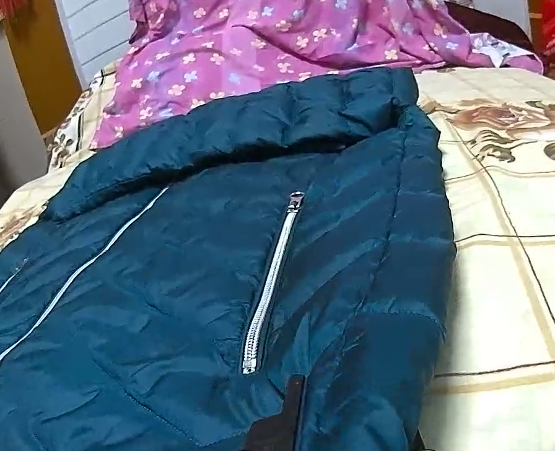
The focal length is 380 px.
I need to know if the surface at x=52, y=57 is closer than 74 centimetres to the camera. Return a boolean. false
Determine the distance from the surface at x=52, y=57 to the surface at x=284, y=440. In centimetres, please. 184.9 centimetres
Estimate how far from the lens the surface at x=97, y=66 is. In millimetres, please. 1419 millimetres
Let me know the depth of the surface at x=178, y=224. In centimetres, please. 30.8 centimetres
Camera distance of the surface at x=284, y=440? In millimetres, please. 81 millimetres
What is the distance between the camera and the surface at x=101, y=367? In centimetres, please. 16.8 centimetres
